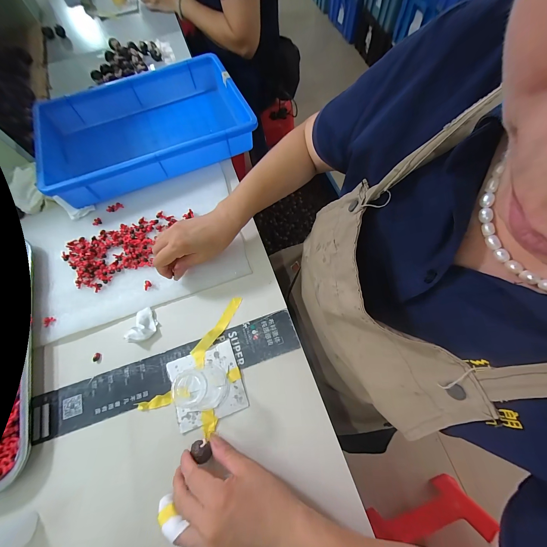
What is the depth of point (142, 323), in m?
0.34
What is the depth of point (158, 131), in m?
0.44
